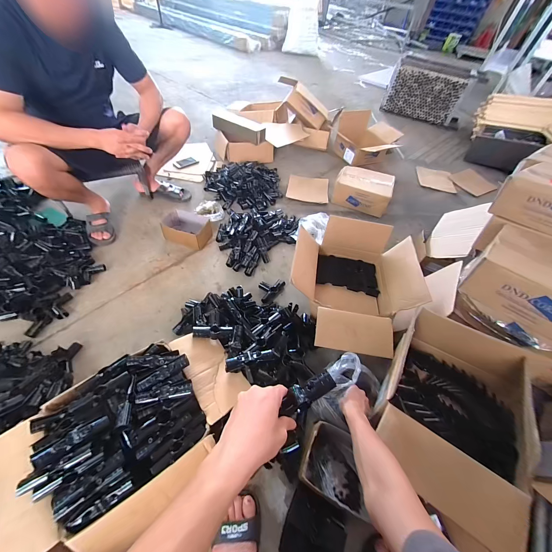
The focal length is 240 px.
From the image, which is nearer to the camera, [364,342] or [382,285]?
[364,342]

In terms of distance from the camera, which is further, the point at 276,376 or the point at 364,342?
the point at 364,342

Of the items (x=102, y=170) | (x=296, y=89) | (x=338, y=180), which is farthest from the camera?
(x=296, y=89)

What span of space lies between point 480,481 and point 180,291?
102.2 cm

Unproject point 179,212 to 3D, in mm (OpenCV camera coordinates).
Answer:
(-485, -319, 1198)

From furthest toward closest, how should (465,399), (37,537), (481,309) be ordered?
(481,309), (465,399), (37,537)

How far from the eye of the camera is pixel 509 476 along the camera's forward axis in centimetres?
56.0

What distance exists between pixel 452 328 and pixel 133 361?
0.90 meters

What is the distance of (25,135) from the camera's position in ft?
2.49

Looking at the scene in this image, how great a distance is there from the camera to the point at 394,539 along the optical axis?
351 mm

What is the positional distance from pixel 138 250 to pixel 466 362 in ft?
4.37

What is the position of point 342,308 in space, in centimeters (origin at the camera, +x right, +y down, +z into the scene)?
(28.4, 14.0, 103.2)

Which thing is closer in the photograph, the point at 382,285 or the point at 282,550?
the point at 282,550

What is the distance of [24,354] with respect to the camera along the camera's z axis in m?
0.76

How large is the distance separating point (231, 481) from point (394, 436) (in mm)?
496

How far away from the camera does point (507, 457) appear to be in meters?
0.58

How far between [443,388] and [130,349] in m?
1.00

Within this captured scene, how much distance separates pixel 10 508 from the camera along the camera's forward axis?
0.47 m

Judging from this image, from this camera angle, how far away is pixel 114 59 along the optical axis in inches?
38.48

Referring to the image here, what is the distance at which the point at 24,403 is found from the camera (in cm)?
64.2

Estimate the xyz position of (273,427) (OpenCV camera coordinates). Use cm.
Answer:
(-0.3, 19.7, 31.2)

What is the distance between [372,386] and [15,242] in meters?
1.38

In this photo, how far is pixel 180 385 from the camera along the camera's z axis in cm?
60.6
